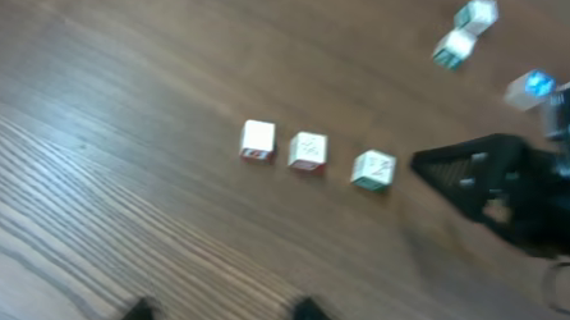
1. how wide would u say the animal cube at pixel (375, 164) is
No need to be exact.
4cm
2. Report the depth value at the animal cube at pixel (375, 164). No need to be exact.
43cm
